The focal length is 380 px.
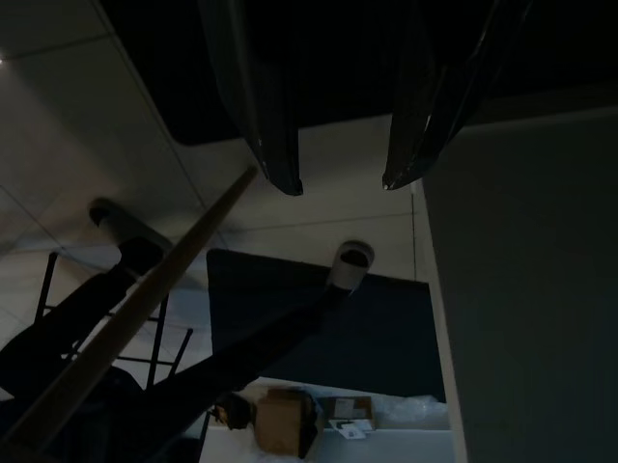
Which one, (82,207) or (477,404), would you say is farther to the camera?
(82,207)

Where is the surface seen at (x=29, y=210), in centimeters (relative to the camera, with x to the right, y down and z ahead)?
(-82.8, -7.5, 110.8)

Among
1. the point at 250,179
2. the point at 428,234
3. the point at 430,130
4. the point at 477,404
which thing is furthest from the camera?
the point at 250,179

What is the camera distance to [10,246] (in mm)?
1239

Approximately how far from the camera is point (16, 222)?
3.776ft

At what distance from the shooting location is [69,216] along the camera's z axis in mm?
1113

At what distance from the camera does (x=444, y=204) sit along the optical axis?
58.3 centimetres

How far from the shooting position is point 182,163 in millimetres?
936

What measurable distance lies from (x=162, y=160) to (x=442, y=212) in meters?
0.686

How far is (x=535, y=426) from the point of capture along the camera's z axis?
360mm

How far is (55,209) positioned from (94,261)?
230mm

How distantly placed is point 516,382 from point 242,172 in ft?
2.406

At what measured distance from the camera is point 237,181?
0.874 metres

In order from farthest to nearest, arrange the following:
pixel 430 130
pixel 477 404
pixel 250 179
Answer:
pixel 250 179 > pixel 477 404 > pixel 430 130

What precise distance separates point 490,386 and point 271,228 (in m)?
0.754

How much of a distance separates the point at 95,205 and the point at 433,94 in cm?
117.2

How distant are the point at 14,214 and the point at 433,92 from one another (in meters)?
1.393

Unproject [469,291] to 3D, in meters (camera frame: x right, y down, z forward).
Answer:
(0.198, 0.069, 0.471)

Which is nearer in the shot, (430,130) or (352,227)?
(430,130)

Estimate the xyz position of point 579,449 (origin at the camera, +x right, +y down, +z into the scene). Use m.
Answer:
(0.244, 0.194, 0.342)

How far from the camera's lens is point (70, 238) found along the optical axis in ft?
3.887

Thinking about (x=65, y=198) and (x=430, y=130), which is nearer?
(x=430, y=130)

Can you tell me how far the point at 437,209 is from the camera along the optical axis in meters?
0.575
